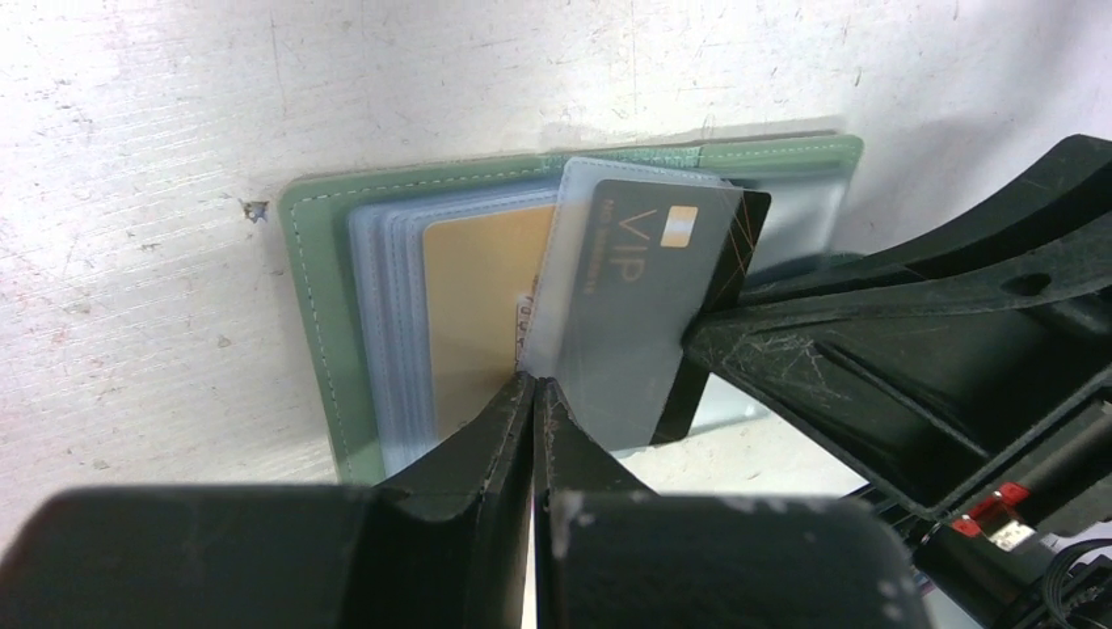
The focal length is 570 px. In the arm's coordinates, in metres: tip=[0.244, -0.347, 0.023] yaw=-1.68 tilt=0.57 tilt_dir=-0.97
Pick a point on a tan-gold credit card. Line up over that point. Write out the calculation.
Tan-gold credit card: at (477, 300)
Where the gripper would land: (520, 367)
Error right in the picture ≈ -0.011 m
Error up in the picture ≈ 0.023 m
Picture right, in the arm's axes = (cos(yaw), sin(yaw)) = (cos(-1.68), sin(-1.68)) = (-0.109, -0.994)
Picture up, in the arm's axes = (-sin(yaw), cos(yaw)) = (0.994, -0.109)
Move = error right * picture right + error up * picture up = -0.011 * (-0.109, -0.994) + 0.023 * (0.994, -0.109) = (0.024, 0.008) m
Goal = tip + move = (0.244, -0.347) + (0.024, 0.008) = (0.268, -0.339) m
Length of the move = sqrt(0.024^2 + 0.008^2) = 0.025 m
Lined up to begin with (within 0.02 m)? 0.025 >= 0.02, so no
